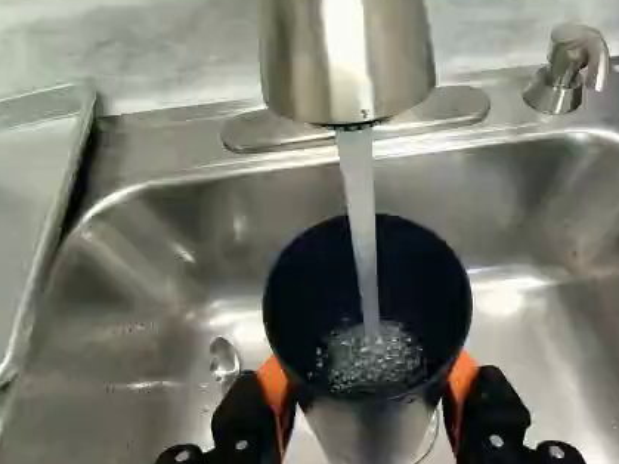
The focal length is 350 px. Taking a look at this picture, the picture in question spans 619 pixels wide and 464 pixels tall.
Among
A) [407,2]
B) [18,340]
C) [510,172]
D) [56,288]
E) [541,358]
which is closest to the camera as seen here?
[407,2]

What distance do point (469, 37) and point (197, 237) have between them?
35.2 cm

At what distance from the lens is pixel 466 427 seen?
11.2 centimetres

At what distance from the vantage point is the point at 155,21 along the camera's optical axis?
15.02 inches

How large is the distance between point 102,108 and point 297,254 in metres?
0.37

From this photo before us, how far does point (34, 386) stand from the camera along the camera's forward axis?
0.886 ft

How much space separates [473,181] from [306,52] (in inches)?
11.69

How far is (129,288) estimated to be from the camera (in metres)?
0.37

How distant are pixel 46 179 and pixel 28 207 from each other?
32 millimetres

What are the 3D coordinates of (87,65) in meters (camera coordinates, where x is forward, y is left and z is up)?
(0.409, 0.213, 0.159)

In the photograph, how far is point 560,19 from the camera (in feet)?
1.18

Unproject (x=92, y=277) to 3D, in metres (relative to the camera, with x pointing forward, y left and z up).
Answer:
(0.336, 0.187, -0.042)

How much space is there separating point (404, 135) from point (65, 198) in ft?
0.98

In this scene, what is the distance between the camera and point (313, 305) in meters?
0.17

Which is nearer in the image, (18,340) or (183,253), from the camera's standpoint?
(18,340)

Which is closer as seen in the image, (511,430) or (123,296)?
(511,430)

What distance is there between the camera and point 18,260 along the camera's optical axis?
0.32 meters

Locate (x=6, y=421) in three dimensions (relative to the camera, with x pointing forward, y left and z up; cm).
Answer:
(25.0, 20.4, -12.9)

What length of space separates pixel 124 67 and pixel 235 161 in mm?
155

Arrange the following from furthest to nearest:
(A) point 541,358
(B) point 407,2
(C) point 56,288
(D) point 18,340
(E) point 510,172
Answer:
1. (A) point 541,358
2. (E) point 510,172
3. (C) point 56,288
4. (D) point 18,340
5. (B) point 407,2

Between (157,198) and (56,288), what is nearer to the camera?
(56,288)

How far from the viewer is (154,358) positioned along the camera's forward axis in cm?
38.9

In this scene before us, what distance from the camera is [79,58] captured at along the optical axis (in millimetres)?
405
